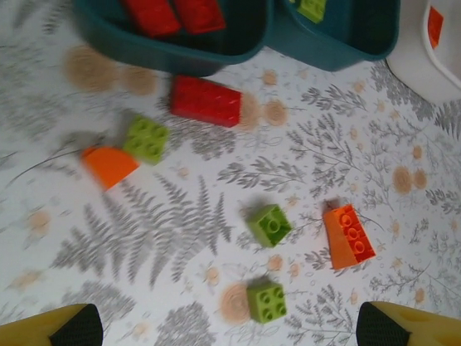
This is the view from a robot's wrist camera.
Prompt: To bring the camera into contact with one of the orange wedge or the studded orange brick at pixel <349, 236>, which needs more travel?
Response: The studded orange brick.

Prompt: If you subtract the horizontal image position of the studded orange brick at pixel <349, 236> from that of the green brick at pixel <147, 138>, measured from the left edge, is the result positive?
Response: No.

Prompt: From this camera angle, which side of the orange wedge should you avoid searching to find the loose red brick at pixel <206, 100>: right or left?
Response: Left.

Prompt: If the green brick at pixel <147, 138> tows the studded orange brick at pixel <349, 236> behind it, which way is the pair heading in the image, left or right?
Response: Left.

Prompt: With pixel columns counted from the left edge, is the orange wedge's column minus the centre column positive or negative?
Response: Negative.

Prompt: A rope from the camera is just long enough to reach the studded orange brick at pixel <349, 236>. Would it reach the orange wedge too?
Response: Yes.

